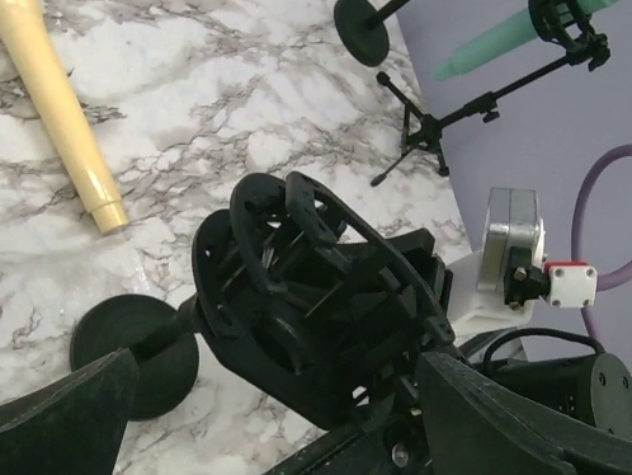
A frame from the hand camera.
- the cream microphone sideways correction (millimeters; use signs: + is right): -219
